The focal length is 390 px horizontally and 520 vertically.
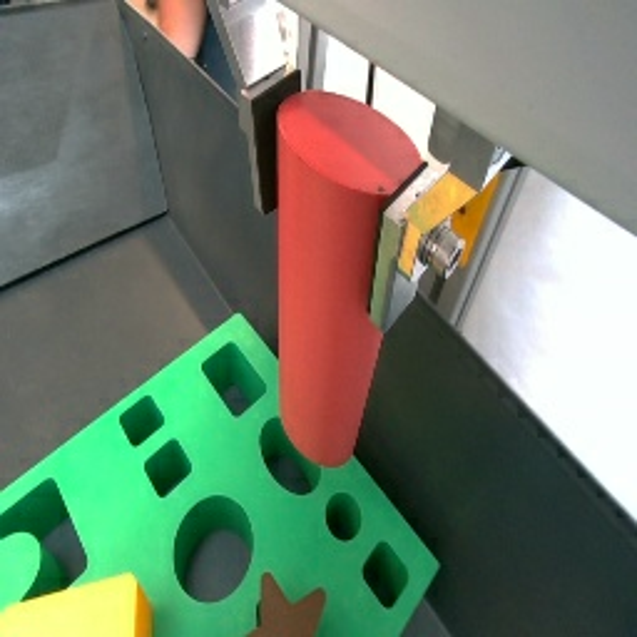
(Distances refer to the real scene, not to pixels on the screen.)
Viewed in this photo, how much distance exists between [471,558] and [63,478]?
290mm

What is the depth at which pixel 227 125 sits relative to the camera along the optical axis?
0.38 m

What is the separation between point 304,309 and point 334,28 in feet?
0.29

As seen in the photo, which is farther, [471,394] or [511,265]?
[511,265]

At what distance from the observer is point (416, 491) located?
0.29 metres

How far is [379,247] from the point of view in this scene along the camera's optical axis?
0.426ft

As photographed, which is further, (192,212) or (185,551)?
(192,212)

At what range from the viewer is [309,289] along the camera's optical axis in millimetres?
153

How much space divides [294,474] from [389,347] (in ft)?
0.41

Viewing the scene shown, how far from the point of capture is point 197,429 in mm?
302

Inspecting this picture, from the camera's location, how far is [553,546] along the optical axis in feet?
0.74

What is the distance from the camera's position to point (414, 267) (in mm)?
122

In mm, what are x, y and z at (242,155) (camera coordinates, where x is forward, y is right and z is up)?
(367, -65, 116)

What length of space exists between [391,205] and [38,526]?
315mm

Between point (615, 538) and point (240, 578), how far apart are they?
9.53 inches

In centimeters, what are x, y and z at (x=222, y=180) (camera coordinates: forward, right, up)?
(39.9, -9.1, 10.7)

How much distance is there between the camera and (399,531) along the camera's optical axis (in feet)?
0.91

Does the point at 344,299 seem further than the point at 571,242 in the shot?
No

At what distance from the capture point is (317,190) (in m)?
0.13

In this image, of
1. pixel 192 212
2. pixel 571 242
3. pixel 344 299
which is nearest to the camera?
pixel 344 299

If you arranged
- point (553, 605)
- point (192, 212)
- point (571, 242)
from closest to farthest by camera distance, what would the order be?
point (553, 605) → point (571, 242) → point (192, 212)

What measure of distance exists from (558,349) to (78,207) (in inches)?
19.67

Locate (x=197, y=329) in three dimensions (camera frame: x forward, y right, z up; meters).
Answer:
(0.414, -0.121, -0.009)
